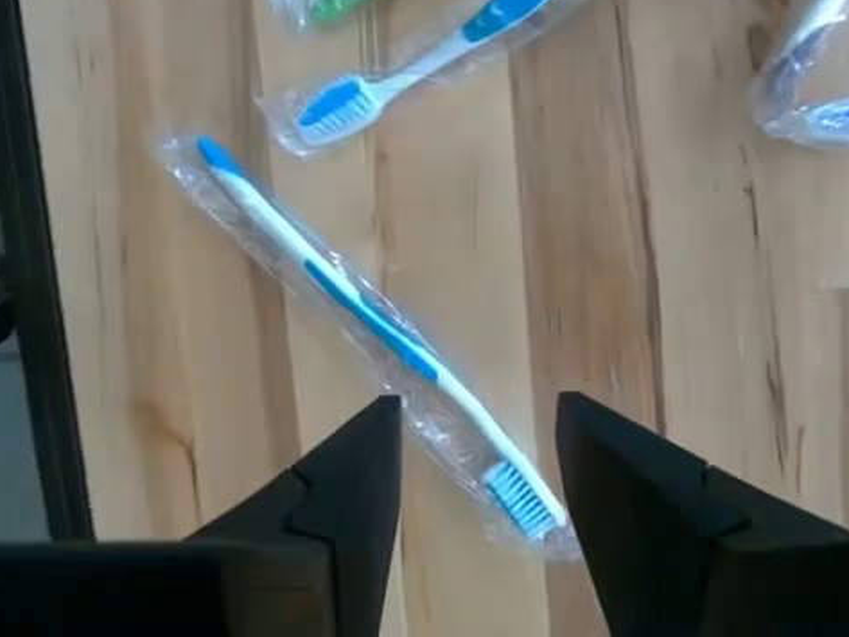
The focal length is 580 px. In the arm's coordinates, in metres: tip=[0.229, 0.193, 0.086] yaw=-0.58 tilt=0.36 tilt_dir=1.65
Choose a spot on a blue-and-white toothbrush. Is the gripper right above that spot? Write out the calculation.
Blue-and-white toothbrush: pixel (376, 323)
Where the gripper would land: (522, 351)
Error right in the image ≈ -0.048 m
Error up in the image ≈ 0.008 m
Image right, in the arm's axes = (cos(yaw), sin(yaw)) = (cos(-0.58), sin(-0.58)) = (0.836, -0.548)
Image up, in the arm's axes = (-sin(yaw), cos(yaw)) = (0.548, 0.836)
Move = error right * image right + error up * image up = -0.048 * (0.836, -0.548) + 0.008 * (0.548, 0.836) = (-0.036, 0.033) m
Goal = tip + move = (0.229, 0.193) + (-0.036, 0.033) = (0.193, 0.226) m
Length of the move = sqrt((-0.036)^2 + 0.033^2) = 0.049 m
Lined up (within 0.02 m)? 0.049 >= 0.02, so no
